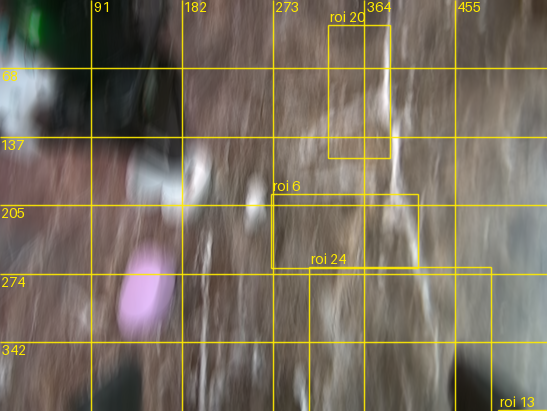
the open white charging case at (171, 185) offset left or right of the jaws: Left: 11 cm
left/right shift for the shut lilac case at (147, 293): Left: 12 cm
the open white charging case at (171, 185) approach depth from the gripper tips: 21 cm
